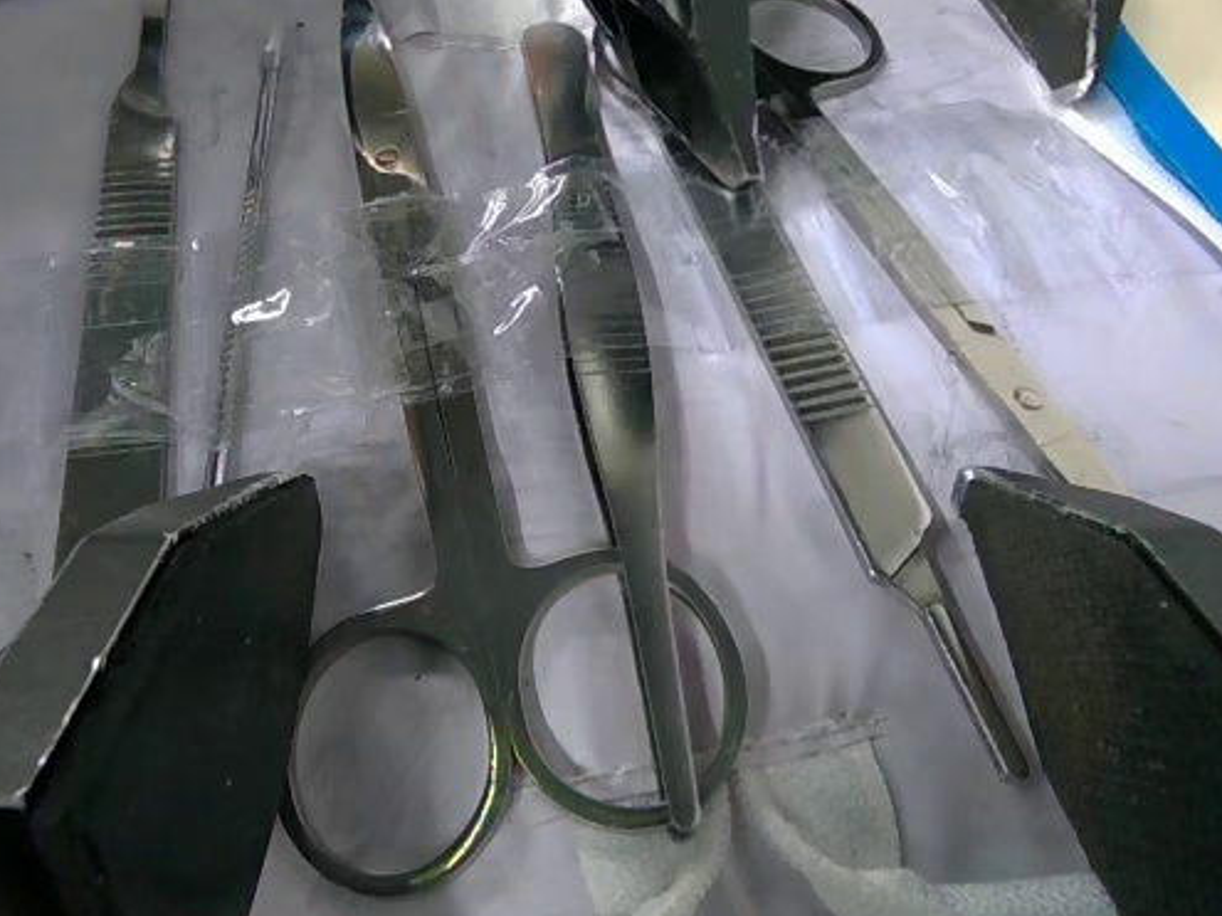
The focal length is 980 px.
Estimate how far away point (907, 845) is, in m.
0.09
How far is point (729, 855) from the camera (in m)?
0.09
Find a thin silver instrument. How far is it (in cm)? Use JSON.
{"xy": [119, 443], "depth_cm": 10.8}
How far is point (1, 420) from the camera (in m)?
0.11
